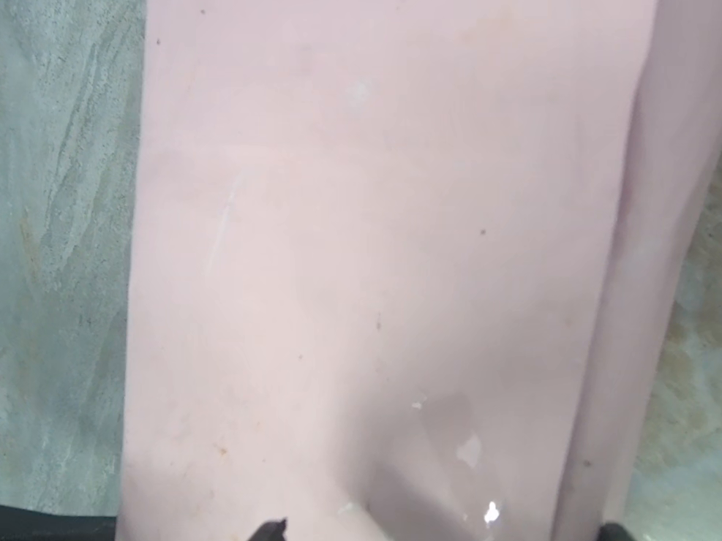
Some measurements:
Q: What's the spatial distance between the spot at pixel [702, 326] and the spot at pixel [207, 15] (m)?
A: 0.154
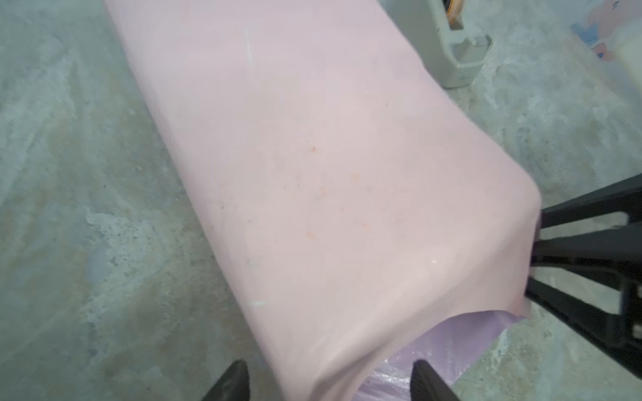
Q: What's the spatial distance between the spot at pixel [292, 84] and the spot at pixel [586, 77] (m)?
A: 0.491
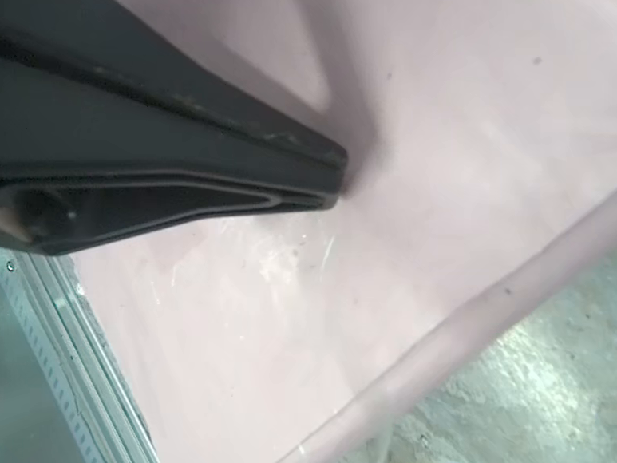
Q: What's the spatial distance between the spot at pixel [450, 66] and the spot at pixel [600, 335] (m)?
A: 0.111
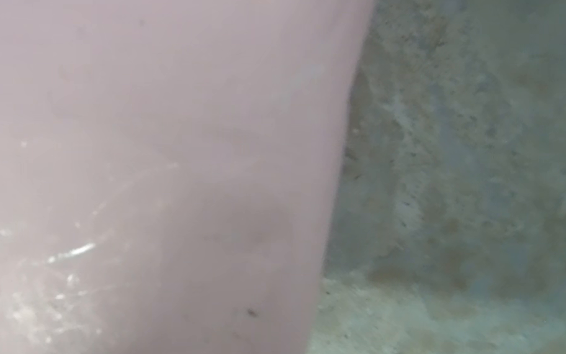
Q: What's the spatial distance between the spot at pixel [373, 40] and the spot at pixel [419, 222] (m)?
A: 0.051
